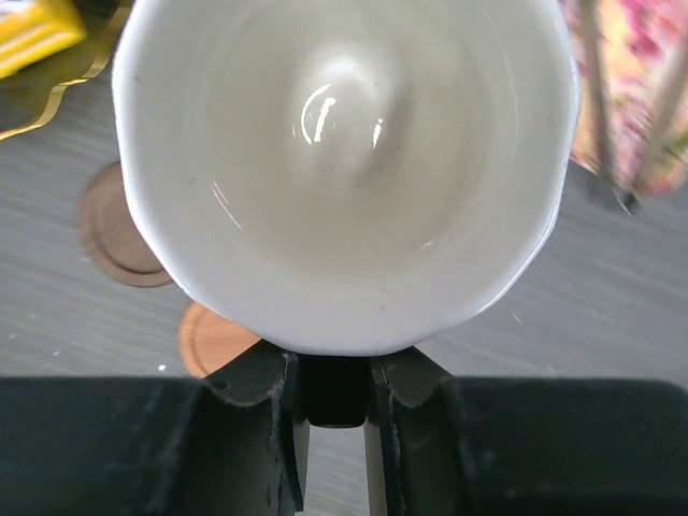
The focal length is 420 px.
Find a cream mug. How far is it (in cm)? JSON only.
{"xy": [345, 166], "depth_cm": 10.7}
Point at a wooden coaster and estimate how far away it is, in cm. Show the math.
Pixel: (113, 241)
Opposite edges: (92, 183), (138, 286)
Span in pixels = sqrt((138 - 92)^2 + (286 - 183)^2) = 113 px
Real span: about 7.8 cm
Depth = focal length * real span / span in pixels = 420 * 7.8 / 113 = 29.0 cm
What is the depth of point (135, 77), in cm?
6.9
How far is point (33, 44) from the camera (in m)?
0.250
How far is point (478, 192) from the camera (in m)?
0.085
